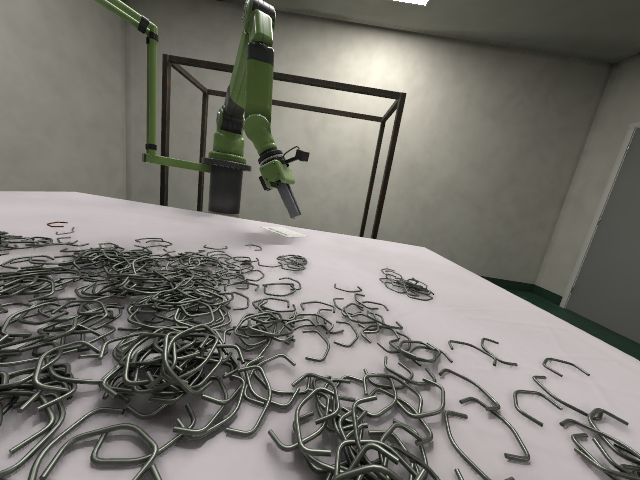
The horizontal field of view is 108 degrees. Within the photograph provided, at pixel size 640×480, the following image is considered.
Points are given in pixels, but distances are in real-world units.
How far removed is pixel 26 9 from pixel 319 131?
8.582 feet

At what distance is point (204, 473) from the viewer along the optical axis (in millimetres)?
102

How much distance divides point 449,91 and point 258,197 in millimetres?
2630

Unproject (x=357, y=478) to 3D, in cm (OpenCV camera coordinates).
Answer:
(1.6, 10.2, 10.0)

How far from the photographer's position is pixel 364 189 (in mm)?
3006

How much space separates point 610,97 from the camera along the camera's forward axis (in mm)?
2634

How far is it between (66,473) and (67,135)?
3.461m

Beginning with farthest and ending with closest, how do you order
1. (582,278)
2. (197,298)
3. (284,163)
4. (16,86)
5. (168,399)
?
(582,278) → (16,86) → (284,163) → (197,298) → (168,399)

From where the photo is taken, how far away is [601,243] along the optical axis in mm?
2504

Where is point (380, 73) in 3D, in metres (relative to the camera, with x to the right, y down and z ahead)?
(0.707, -1.946, 2.743)

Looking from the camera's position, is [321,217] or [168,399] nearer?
[168,399]

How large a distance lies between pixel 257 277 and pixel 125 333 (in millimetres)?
158

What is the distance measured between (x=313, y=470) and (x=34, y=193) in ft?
3.271

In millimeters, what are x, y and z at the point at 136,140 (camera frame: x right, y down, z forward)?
(-2325, -1261, 2974)

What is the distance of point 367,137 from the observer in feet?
9.461

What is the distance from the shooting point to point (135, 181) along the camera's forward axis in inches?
121.08

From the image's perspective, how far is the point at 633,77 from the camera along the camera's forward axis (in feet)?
8.046

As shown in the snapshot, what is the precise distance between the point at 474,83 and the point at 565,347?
349.3 cm

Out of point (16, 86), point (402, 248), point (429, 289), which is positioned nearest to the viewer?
point (429, 289)

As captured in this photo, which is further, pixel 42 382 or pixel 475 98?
pixel 475 98

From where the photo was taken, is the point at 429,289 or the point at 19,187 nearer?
the point at 429,289

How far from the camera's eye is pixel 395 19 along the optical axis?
2.515m

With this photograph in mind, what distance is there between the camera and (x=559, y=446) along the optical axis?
14.2 cm
